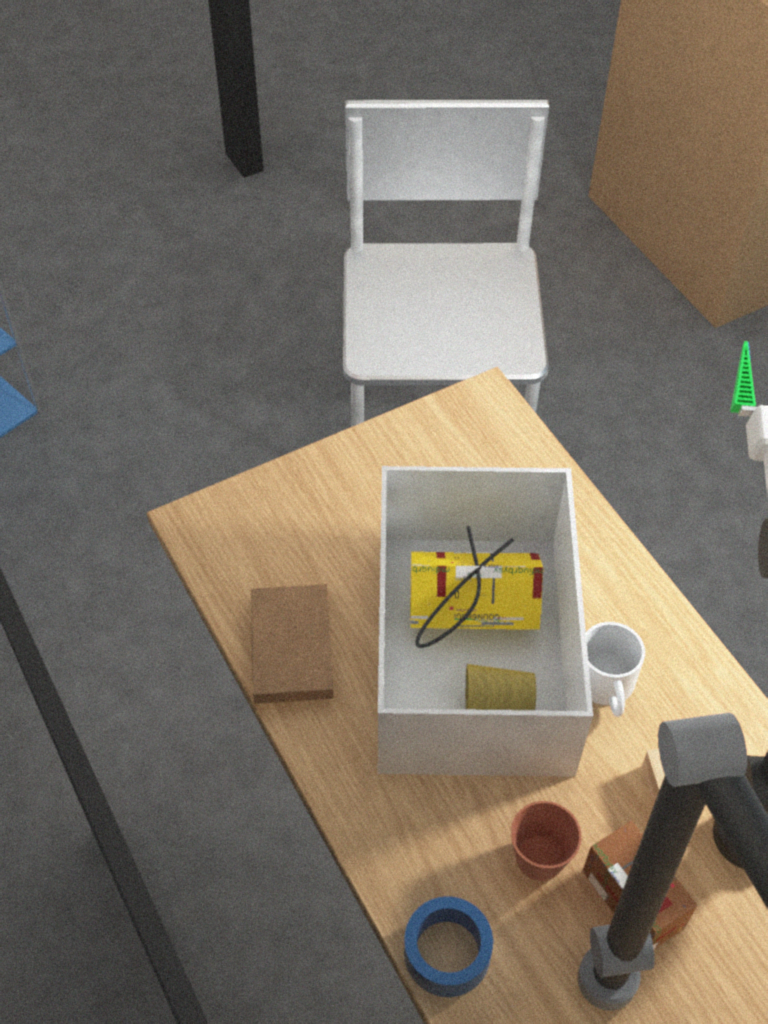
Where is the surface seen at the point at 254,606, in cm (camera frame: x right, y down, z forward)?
(-18.2, 13.3, 185.0)

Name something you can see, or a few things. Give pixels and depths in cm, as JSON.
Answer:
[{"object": "box", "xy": [498, 593], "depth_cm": 180.1}]

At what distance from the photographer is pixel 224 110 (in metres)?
3.77

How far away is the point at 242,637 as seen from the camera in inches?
72.91

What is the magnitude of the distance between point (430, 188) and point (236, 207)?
1.06 metres

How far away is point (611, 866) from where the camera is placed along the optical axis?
157.4 centimetres

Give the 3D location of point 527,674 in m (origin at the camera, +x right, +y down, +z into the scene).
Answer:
(0.190, 0.216, 1.749)

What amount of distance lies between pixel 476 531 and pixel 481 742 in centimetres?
38.0

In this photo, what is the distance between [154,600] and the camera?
9.842 feet

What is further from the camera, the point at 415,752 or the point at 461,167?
the point at 461,167

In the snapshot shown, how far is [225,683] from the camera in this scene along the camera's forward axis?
287.4 cm

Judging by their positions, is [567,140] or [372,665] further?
[567,140]

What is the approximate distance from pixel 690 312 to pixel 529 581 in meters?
1.97

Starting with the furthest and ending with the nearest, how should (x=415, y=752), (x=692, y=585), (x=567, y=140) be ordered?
(x=567, y=140), (x=692, y=585), (x=415, y=752)

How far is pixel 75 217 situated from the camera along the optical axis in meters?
3.76

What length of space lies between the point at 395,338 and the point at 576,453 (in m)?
0.65

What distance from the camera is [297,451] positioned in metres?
2.05

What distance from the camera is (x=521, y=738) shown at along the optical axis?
1.64 m
